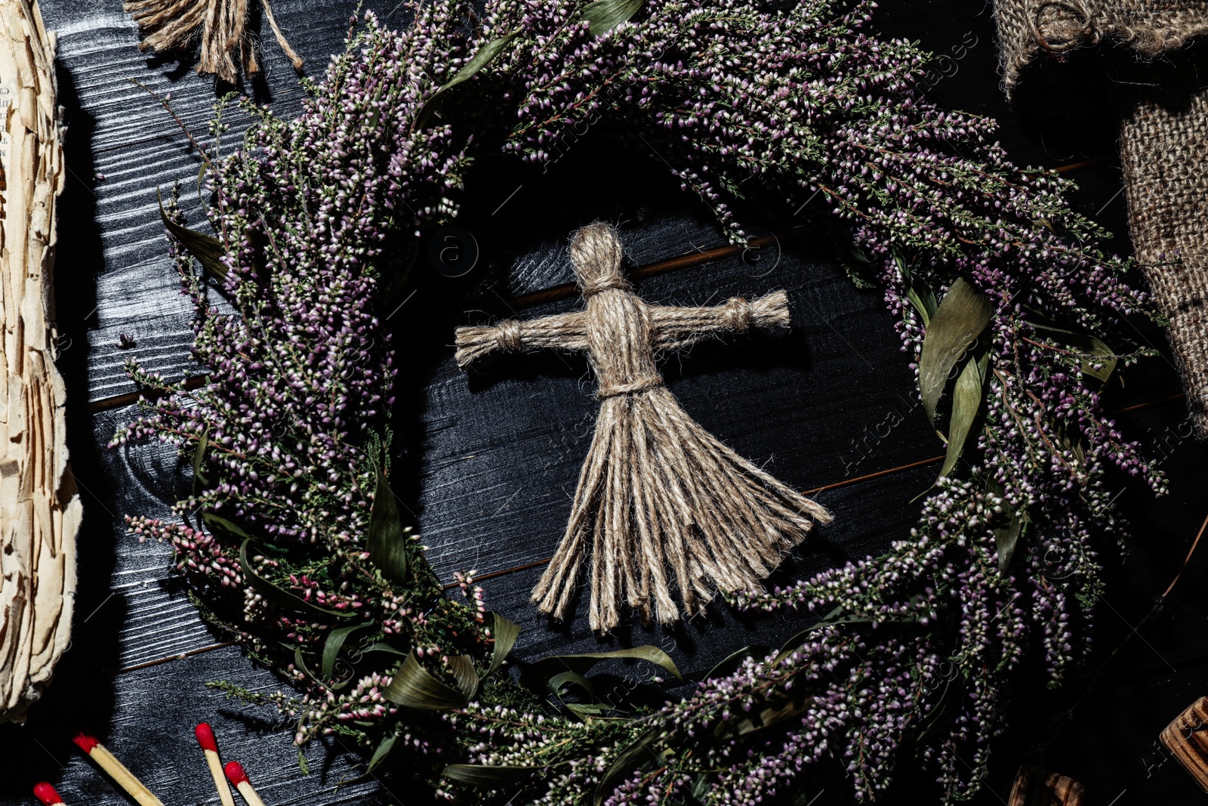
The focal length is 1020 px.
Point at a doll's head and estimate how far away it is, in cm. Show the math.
Pixel: (597, 259)
Edge pixels: (590, 223), (602, 290)
Apparent size = sqrt((602 - 590)^2 + (290 - 223)^2) = 68 px
Physical size: about 1.6 cm
Distance from the camera = focal length * physical size / apparent size = 1020 * 1.6 / 68 = 24.0 cm
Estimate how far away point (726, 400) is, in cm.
25.5
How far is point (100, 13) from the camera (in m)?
0.259
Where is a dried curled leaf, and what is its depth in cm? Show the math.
Pixel: (951, 338)
Edge pixels: (923, 407), (972, 285)
Apparent size = sqrt((972 - 923)^2 + (407 - 285)^2) = 131 px
Physical size: about 3.1 cm
Distance from the camera = focal length * physical size / apparent size = 1020 * 3.1 / 131 = 24.1 cm
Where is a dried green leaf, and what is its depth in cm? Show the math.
Pixel: (597, 658)
Edge pixels: (533, 665), (670, 658)
Apparent size = sqrt((670 - 533)^2 + (665 - 658)^2) = 137 px
Physical size: about 3.1 cm
Distance from the camera = focal length * physical size / apparent size = 1020 * 3.1 / 137 = 23.1 cm
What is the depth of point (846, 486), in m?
0.253
